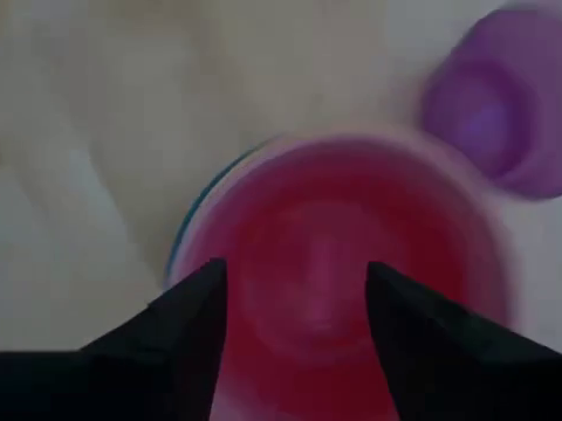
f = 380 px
> is the camera less than 20 centimetres away from the point at [431, 32]
A) Yes B) No
B)
> is the camera less than 52 centimetres away from the pink-red bowl @ [351, 257]
A) No B) Yes
B)
> is the camera less than 20 centimetres away from the point at [141, 324]
A) Yes B) No
A)
